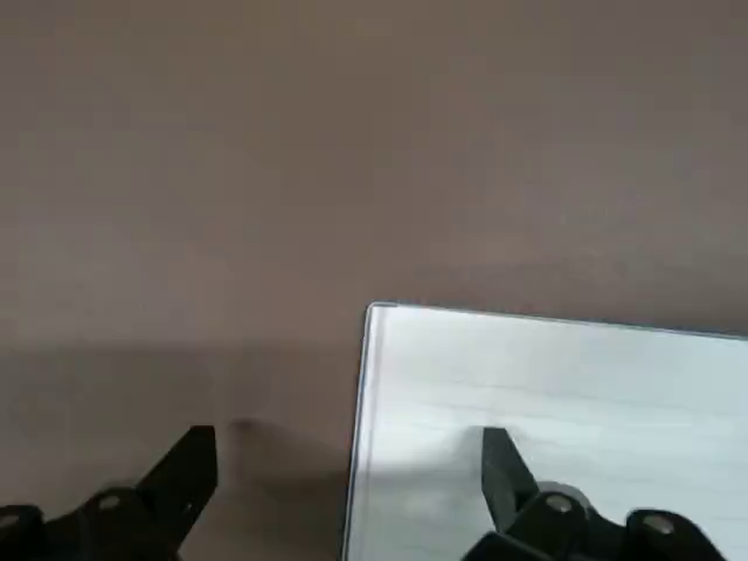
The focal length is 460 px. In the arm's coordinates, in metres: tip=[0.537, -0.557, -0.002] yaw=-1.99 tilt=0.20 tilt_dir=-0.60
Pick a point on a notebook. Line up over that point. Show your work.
Notebook: at (629, 415)
Spot straight below the gripper: (352, 432)
Offset right in the picture ≈ 0.091 m
Offset up in the picture ≈ 0.007 m
Picture right, in the arm's axes = (cos(yaw), sin(yaw)) = (cos(-1.99), sin(-1.99)) = (-0.407, -0.913)
Picture up, in the arm's axes = (-sin(yaw), cos(yaw)) = (0.913, -0.407)
Move = offset right × picture right + offset up × picture up = 0.091 × (-0.407, -0.913) + 0.007 × (0.913, -0.407) = (-0.031, -0.086) m
Goal = tip + move = (0.537, -0.557) + (-0.031, -0.086) = (0.506, -0.643) m
Length of the move = √((-0.031)² + (-0.086)²) = 0.091 m
Already lined up (within 0.02 m)? 0.091 ≥ 0.02, so no
